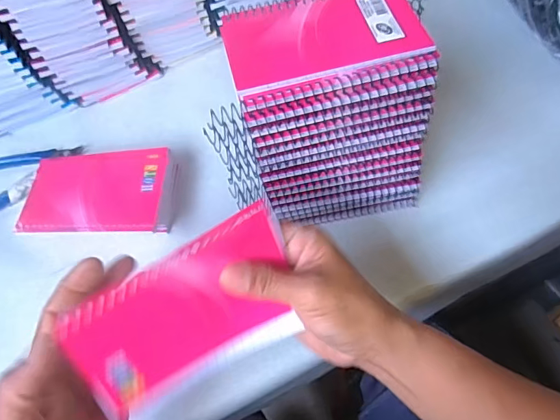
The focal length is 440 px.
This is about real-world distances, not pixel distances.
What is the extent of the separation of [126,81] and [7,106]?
0.431ft

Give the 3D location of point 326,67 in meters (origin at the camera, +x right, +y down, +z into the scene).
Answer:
(0.030, -0.093, 0.285)

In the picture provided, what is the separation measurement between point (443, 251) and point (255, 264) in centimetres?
19.8

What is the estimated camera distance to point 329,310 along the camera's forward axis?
0.26m

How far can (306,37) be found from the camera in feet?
0.98

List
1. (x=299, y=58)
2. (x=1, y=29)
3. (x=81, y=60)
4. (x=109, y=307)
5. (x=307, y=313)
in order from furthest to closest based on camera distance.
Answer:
(x=81, y=60) > (x=1, y=29) > (x=299, y=58) > (x=307, y=313) > (x=109, y=307)

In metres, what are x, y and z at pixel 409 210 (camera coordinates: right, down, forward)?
(0.119, 0.000, 0.408)

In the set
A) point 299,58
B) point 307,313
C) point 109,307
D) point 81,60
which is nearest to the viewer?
point 109,307

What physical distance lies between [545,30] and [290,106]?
352mm

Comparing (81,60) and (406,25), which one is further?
(81,60)

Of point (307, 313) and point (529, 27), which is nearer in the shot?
point (307, 313)

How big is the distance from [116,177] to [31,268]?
117 millimetres

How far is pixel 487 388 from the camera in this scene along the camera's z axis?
27.0 centimetres

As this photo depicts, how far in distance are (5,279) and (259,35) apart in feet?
1.05

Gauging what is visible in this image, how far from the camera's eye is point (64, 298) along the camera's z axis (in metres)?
0.27

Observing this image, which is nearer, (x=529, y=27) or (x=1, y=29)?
(x=1, y=29)

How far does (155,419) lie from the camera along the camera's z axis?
336mm

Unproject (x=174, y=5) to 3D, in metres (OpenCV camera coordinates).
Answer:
(-0.115, -0.223, 0.472)

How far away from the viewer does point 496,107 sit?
46.1cm

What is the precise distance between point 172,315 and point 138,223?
15.3 cm

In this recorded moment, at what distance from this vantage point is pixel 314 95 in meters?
0.28

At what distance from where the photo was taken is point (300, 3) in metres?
0.32

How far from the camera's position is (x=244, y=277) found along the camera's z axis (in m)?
0.26
